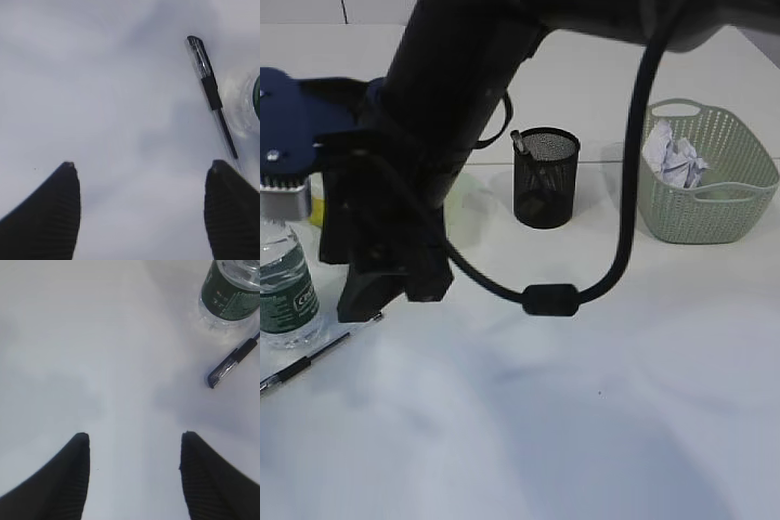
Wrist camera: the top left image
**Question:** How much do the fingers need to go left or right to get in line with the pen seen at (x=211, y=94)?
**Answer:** Roughly 6.6 cm right for the pen seen at (x=211, y=94).

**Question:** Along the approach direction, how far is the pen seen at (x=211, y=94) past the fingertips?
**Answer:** The pen seen at (x=211, y=94) is 18.4 cm ahead.

